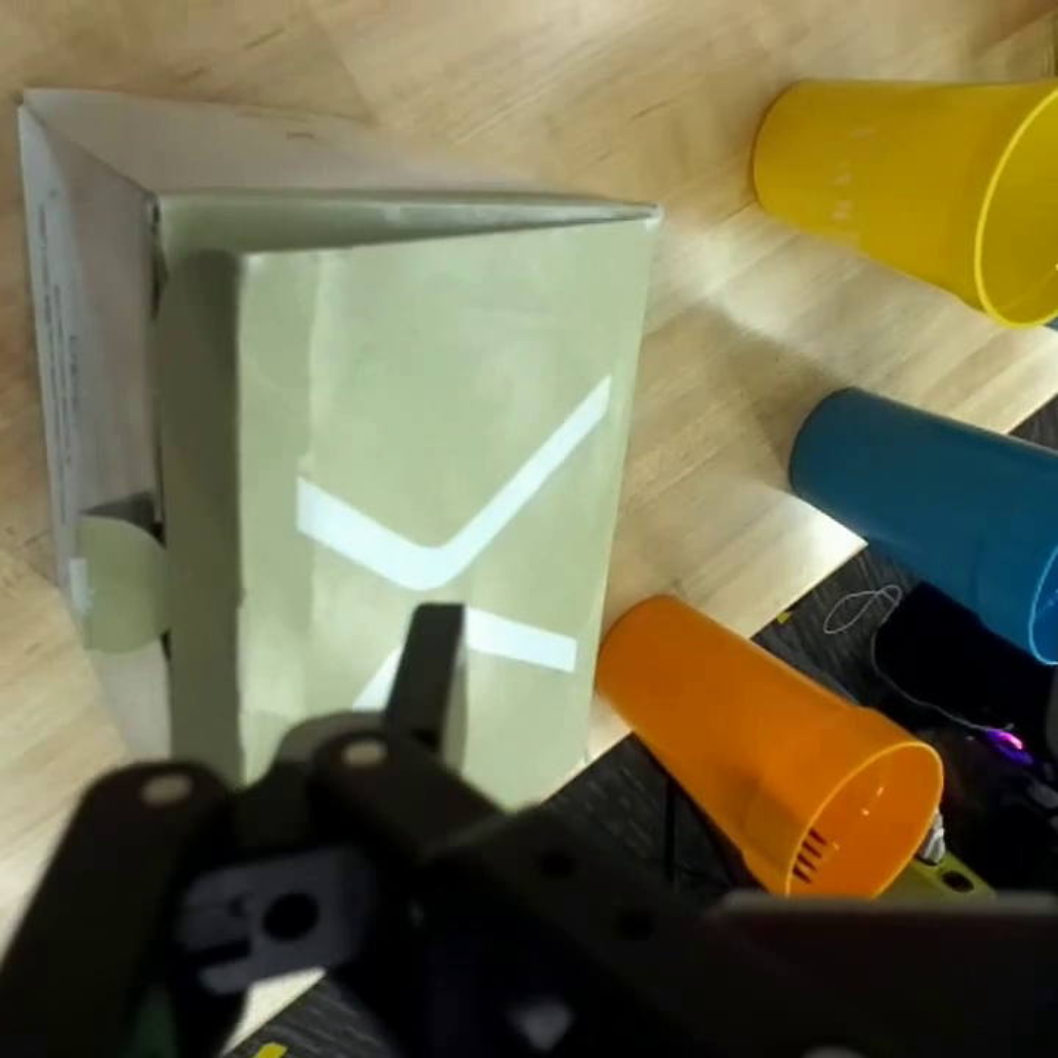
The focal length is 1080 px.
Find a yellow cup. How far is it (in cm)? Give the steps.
Position in the image: (972, 178)
Edge pixels: (945, 85), (948, 290)
Size in pixels = sqrt((948 - 945)^2 + (290 - 85)^2) = 205 px
True size ≈ 7.4 cm
Depth = focal length * true size / size in pixels = 1080 * 7.4 / 205 = 39.0 cm
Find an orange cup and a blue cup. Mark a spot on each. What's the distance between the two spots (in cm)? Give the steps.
Orange cup: at (808, 776), depth ≈ 42.0 cm
Blue cup: at (1017, 523), depth ≈ 44.3 cm
Gap across the image ≈ 13.4 cm
Depth gap = 44.3 - 42.0 = 2.3 cm
Straight-line distance = sqrt(gap across the image^2 + depth gap^2) = sqrt(13.4^2 + 2.3^2) = 13.6 cm
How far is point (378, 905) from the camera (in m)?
0.114
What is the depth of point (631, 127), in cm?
41.7
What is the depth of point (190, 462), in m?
0.196
